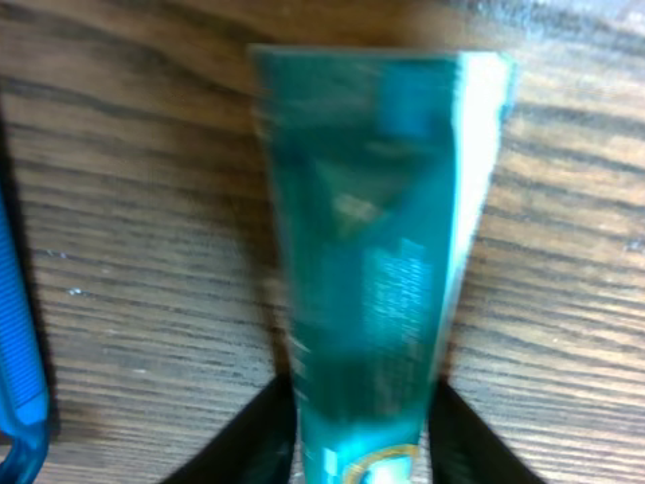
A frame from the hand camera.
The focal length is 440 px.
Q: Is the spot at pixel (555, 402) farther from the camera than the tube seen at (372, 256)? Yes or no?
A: yes
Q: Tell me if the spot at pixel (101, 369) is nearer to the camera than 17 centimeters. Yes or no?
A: yes
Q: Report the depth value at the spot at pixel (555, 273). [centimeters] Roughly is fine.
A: I'd estimate 7 centimeters.
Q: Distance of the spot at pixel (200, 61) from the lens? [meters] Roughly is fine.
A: About 0.06 meters.
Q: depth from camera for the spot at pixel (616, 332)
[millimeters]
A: I'd estimate 80 millimeters.
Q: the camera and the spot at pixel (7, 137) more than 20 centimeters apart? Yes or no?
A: no
